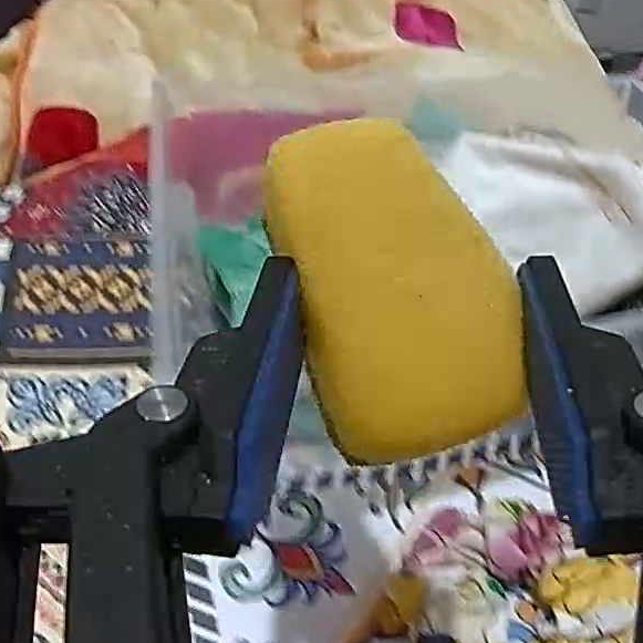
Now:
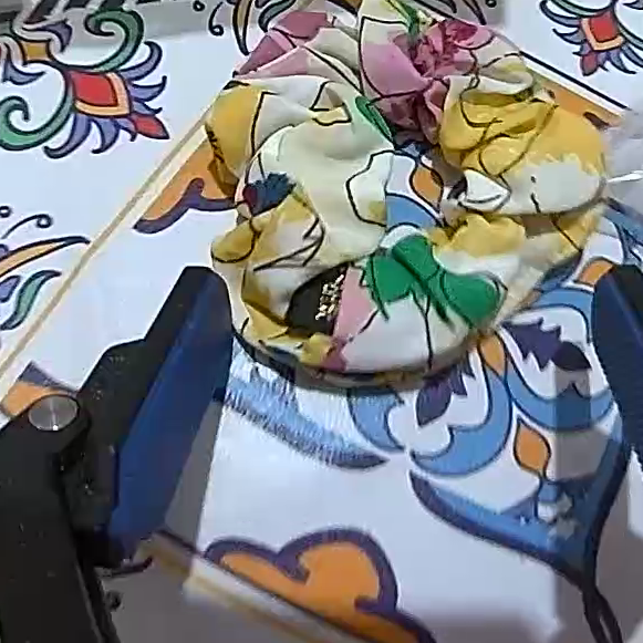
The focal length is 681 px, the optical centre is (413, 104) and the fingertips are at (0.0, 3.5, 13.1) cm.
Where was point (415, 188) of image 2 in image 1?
[519, 614]
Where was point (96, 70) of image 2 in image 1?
[293, 543]
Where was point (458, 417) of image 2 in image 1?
out of view
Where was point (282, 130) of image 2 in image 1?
[441, 603]
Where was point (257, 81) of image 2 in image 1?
[421, 571]
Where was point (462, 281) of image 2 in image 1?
out of view
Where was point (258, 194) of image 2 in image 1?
[428, 641]
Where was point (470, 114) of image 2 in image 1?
[558, 574]
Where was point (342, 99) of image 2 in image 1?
[476, 579]
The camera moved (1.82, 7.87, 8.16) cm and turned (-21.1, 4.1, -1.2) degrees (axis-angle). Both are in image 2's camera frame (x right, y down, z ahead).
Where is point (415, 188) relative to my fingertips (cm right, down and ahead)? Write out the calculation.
Match in image 1: (519, 614)
Lens distortion: too large to triangulate
Estimated depth ≈ 15.2 cm
Right of the camera = (x − centre x) × depth / focal length = (415 − 413) × 15.2 / 681 = 0.0 cm
Down from the camera = (y − centre y) × depth / focal length = (188 − 104) × 15.2 / 681 = 1.9 cm
Offset = (right, down, depth) − fingertips = (0.0, 1.9, 15.2) − (0.0, 3.5, 13.1) = (0.0, -1.6, 2.1) cm
Is that point where the fingertips would close? no
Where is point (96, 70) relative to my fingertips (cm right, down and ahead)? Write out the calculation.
Match in image 1: (293, 543)
Lens distortion: too large to triangulate
Estimated depth ≈ 15.3 cm
Right of the camera ≈ -7.7 cm
Down from the camera ≈ -0.8 cm
Offset = (right, down, depth) − fingertips = (-7.7, -0.8, 15.3) − (0.0, 3.5, 13.1) = (-7.7, -4.3, 2.2) cm
Is that point where the fingertips would close? no
